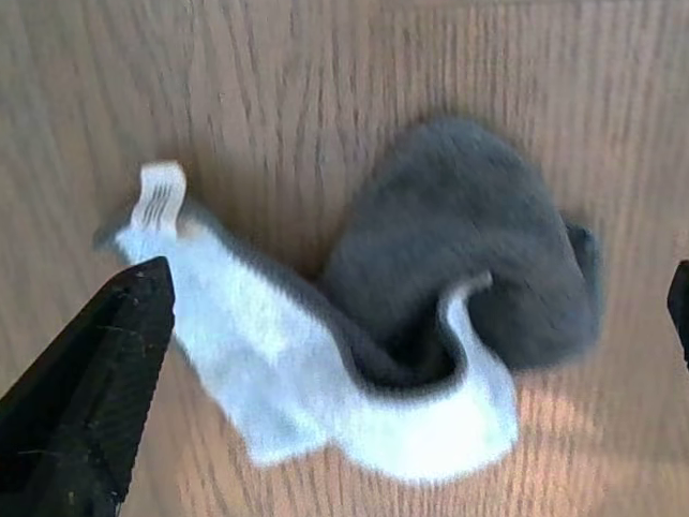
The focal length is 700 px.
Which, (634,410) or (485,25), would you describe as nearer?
(485,25)

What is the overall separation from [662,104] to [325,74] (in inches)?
4.81

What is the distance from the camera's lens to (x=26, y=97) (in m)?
0.263

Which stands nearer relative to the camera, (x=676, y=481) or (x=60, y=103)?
(x=60, y=103)

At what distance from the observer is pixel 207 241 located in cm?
25.2

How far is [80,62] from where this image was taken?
0.257m

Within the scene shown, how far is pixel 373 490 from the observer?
1.143 feet

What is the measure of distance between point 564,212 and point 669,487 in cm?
16.7

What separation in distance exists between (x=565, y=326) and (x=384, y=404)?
97mm

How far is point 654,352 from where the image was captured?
0.302 metres

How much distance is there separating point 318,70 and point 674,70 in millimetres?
125

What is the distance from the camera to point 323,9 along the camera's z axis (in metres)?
0.245

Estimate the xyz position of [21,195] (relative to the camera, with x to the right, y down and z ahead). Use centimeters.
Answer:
(-12.7, -2.4, 28.1)

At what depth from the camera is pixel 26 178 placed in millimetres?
278

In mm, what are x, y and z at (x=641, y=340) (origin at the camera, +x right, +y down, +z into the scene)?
(130, 36, 300)

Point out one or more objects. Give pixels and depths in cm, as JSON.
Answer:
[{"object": "cloth", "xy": [342, 394], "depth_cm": 23.0}]

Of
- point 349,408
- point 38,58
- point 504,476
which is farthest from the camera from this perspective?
point 504,476

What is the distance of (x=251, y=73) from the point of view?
0.256 metres
